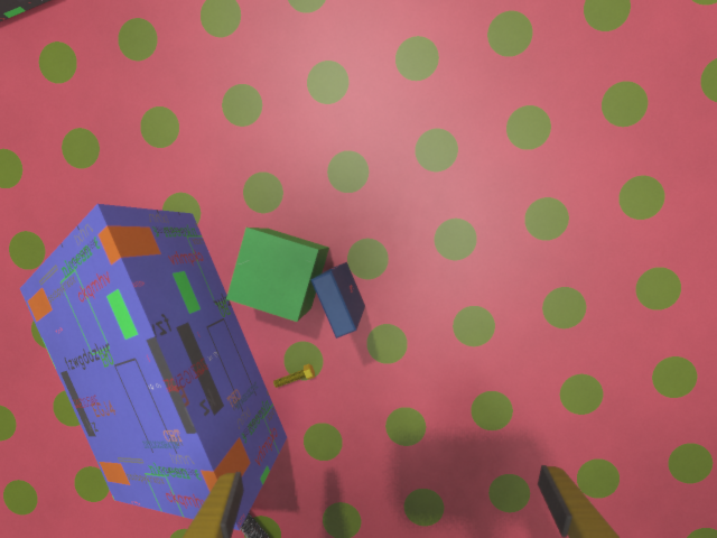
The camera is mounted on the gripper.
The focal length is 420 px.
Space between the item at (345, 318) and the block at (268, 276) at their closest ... 0.5 cm
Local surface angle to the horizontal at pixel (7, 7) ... 73°
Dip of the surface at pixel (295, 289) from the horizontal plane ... 0°
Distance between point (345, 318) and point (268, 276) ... 5.3 cm
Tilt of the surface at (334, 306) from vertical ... 90°
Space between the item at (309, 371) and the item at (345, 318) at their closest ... 3.9 cm
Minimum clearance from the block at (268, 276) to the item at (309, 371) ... 3.2 cm
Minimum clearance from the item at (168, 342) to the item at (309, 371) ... 0.8 cm
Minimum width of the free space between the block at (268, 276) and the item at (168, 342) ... 1.5 cm
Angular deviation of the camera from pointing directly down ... 7°
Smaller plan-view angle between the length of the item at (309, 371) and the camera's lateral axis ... 22°
